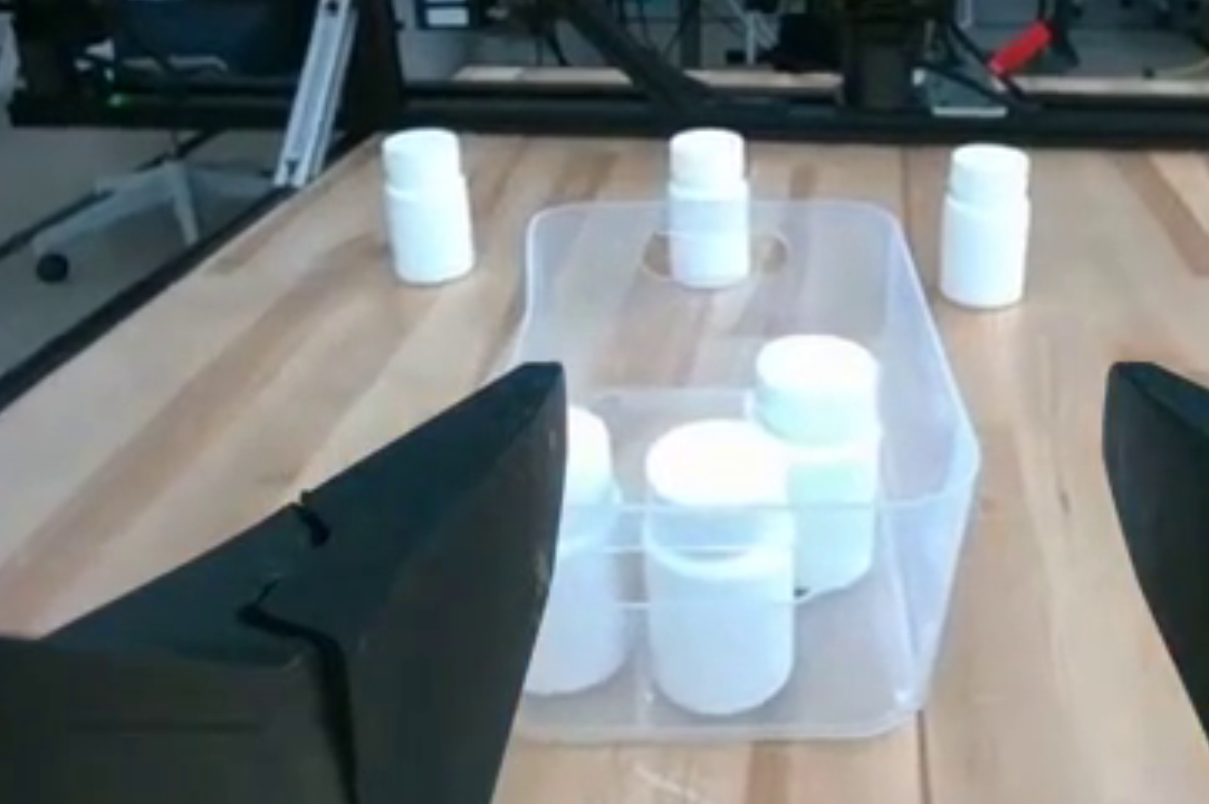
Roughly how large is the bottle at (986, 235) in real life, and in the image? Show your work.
Actual size: about 7.5 cm
Endpoints: (986, 145), (986, 306)
Apparent size = 306 - 145 = 161 px
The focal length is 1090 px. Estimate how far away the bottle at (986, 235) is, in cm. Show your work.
Distance from the camera = focal length * actual size / apparent size = 1090 * 7.5 / 161 = 50.8 cm
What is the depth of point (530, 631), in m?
0.093
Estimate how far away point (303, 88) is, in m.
0.709
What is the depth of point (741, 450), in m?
0.274
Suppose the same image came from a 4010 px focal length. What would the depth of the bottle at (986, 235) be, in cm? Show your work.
Distance from the camera = focal length * actual size / apparent size = 4010 * 7.5 / 161 = 186.8 cm
